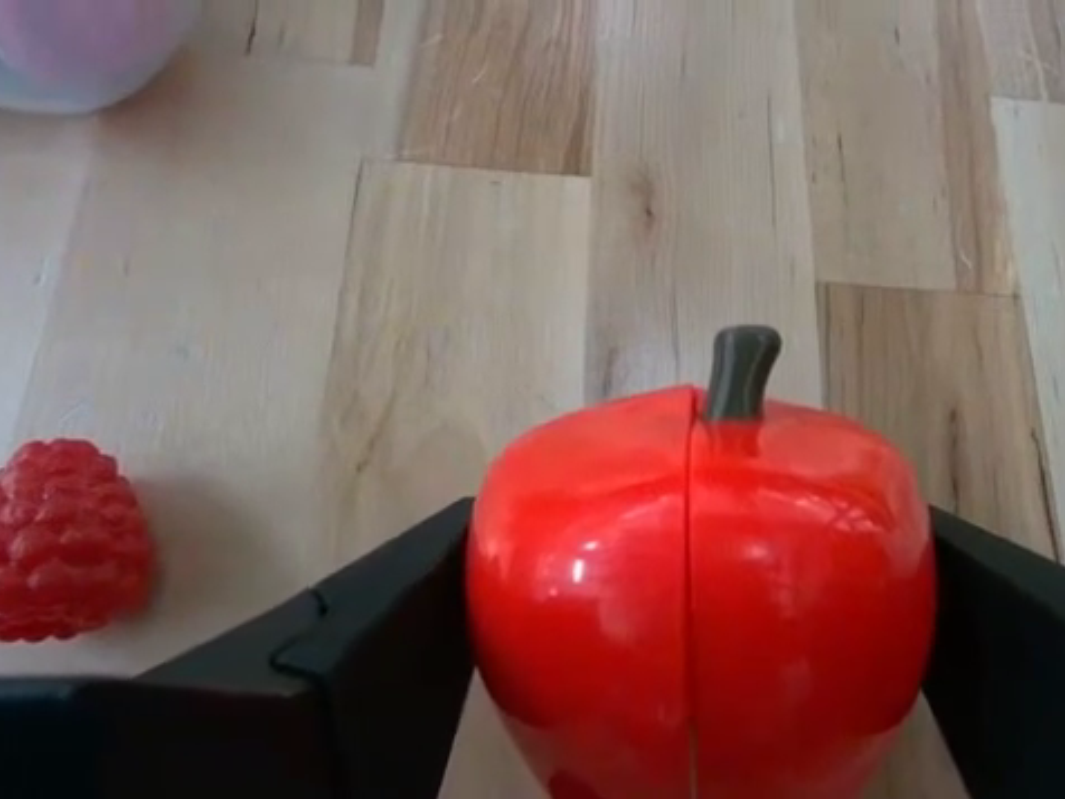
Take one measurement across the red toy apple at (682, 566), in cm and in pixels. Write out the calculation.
Real span ≈ 5.0 cm
Edges: (468, 566), (931, 566)
Span in the image = 931 − 468 = 463 px
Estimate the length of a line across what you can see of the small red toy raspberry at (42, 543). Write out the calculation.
Real span ≈ 2.7 cm
Edges: (42, 442), (42, 638)
Span in the image = 638 − 442 = 196 px
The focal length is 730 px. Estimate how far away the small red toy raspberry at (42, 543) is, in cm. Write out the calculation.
Distance from the camera = focal length × real span ÷ span in the image = 730 × 2.7 ÷ 196 = 10.1 cm
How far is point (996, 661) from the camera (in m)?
0.079
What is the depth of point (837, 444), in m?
0.083
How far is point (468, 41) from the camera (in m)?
0.146
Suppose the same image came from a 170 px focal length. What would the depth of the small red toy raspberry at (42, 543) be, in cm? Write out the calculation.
Distance from the camera = focal length × real span ÷ span in the image = 170 × 2.7 ÷ 196 = 2.3 cm
